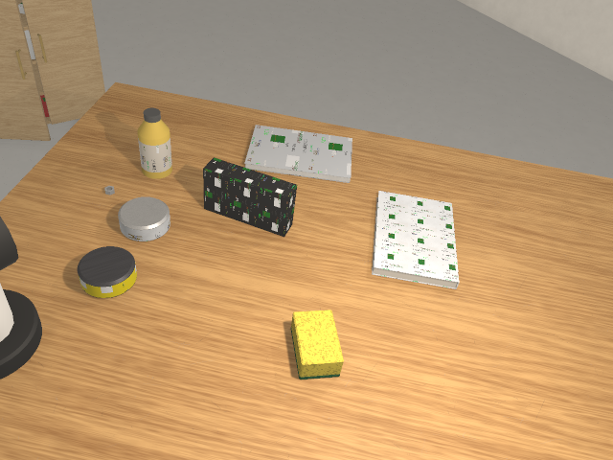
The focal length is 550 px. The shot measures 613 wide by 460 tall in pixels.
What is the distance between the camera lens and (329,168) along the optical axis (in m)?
1.129

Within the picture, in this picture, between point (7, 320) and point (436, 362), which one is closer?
point (7, 320)

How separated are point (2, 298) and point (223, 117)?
67.3 centimetres

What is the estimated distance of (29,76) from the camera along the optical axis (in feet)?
7.225

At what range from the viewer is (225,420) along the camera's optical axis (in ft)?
2.356

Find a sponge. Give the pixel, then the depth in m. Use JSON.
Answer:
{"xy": [316, 344], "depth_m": 0.773}

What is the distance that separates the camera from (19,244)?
0.902 meters

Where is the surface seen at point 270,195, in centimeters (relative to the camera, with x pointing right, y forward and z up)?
(-6.1, 93.4, 5.8)

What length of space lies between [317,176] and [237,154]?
0.178 meters

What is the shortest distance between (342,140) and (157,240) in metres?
0.478

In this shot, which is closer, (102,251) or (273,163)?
(102,251)

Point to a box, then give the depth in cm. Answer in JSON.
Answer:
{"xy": [249, 196], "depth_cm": 95.3}

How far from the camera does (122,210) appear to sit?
93.8 centimetres

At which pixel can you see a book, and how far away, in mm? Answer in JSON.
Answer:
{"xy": [300, 153], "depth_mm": 1155}

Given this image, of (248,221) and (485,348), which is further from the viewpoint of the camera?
(248,221)

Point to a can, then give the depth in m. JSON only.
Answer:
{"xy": [144, 218], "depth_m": 0.928}

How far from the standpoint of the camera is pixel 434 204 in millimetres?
1070

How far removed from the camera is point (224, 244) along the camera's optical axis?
0.953 m

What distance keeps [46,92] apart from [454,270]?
212.2 cm

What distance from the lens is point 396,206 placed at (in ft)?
3.455

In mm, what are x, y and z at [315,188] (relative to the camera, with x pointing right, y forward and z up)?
(18, 1097, 83)
